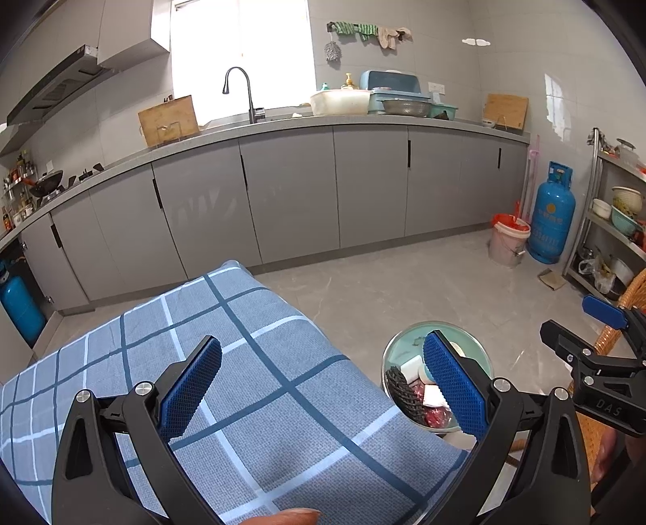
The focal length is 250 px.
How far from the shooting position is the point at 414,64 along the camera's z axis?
136.4 cm

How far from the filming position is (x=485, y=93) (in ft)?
4.934

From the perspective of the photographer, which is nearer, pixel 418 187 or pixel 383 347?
pixel 383 347

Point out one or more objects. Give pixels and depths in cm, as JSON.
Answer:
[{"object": "blue checked cloth", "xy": [263, 364], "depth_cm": 31.2}]

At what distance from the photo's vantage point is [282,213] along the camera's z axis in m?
1.196

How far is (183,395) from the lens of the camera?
0.070 m

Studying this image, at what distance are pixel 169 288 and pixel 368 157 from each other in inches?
50.82

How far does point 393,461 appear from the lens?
18.4 cm

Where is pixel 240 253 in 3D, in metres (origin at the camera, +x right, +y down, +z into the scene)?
(-0.413, -0.058, 1.252)

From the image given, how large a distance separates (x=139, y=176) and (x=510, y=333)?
6.041 ft

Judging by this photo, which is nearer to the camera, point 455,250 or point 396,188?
point 396,188

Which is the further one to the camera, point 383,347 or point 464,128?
point 464,128

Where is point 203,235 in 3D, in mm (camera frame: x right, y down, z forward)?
(-583, -148, 1143)

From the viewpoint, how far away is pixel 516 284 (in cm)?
108.5

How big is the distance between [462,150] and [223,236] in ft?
4.799

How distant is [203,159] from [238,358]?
0.966 m

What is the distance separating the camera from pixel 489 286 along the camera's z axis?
1112mm

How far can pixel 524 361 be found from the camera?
0.702 metres
